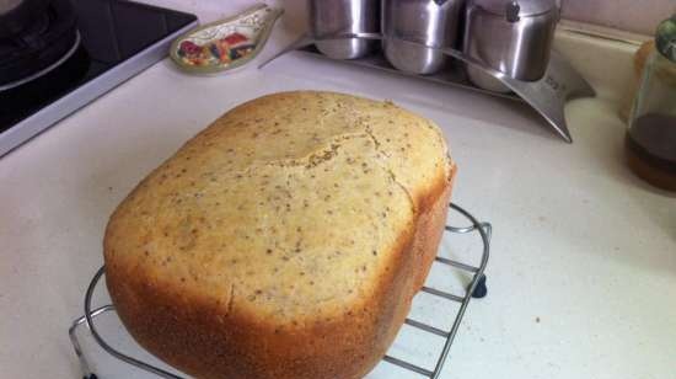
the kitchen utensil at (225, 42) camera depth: 5.0ft.
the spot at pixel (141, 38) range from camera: 5.1ft.
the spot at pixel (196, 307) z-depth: 3.2ft.
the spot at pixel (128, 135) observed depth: 4.5ft.
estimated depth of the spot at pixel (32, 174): 4.3ft.
